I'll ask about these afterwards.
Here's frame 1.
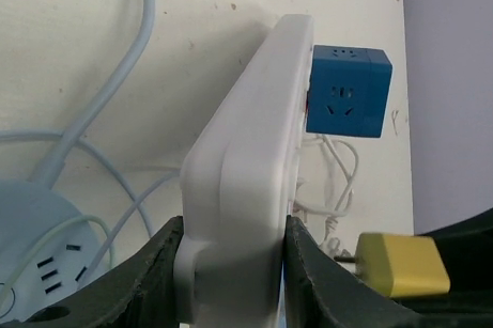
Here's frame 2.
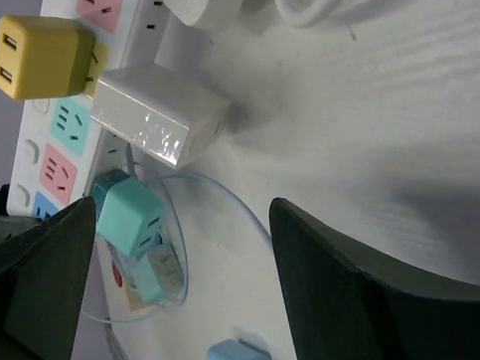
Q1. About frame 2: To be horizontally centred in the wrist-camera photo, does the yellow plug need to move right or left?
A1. right

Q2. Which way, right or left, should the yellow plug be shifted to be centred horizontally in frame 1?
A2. left

